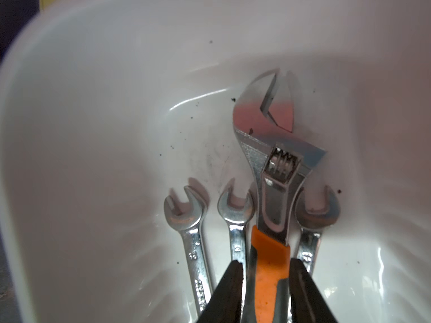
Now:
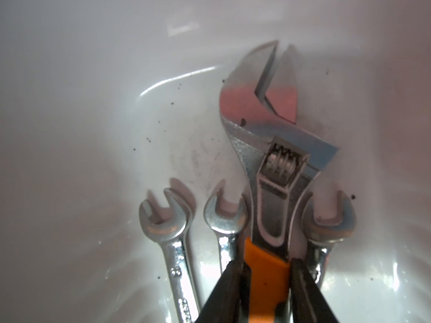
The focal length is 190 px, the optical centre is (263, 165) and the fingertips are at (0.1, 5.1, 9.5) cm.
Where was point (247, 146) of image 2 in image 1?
[254, 150]
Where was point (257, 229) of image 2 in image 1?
[262, 217]
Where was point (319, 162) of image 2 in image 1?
[311, 163]
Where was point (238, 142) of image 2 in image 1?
[247, 147]
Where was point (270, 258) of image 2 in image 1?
[273, 241]
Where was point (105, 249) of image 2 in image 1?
[138, 233]
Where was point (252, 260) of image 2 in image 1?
[257, 244]
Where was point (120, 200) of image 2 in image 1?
[149, 196]
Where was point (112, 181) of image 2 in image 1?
[143, 180]
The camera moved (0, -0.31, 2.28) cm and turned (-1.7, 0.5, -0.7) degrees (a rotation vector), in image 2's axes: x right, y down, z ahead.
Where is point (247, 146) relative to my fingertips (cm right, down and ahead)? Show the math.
Same point in image 1: (254, 150)
Lens distortion: small
Corrected for the turn = (254, 150) rotated by (1.7, -0.5, 0.7) degrees = (253, 144)
Shift in x = 253 - 247 = 6 px, too small to triangulate
Depth by eye ≈ 9.0 cm
Right of the camera = (x - centre x) × depth / focal length = (247 - 263) × 9.0 / 190 = -0.8 cm
Down from the camera = (y - centre y) × depth / focal length = (146 - 165) × 9.0 / 190 = -0.9 cm
From the fingertips = (right, down, depth) - fingertips = (-0.8, -0.9, 9.0) - (0.1, 5.1, 9.5) = (-0.9, -6.0, -0.5) cm
Between the fingers? no
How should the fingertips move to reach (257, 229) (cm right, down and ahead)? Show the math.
Same point in image 1: (262, 217)
Lens distortion: small
Corrected for the turn = (262, 217) rotated by (1.7, -0.5, 0.7) degrees = (260, 211)
Shift in y = 211 - 229 = -18 px
Pixels from centre = 211 - 165 = 46 px
Depth = (focal length × move down - pixels from centre × move ahead) / shift = (190 × (-0.31) - 46 × 2.28) / (-18) = (-58.9 - 104.88) / (-18) = -163.78 / (-18) = 9.1 cm
Right of the camera ≈ -0.3 cm
Down from the camera ≈ 2.9 cm
From the fingertips = (right, down, depth) - fingertips = (-0.3, 2.9, 9.1) - (0.1, 5.1, 9.5) = (-0.4, -2.2, -0.4) cm
Between the fingers? no
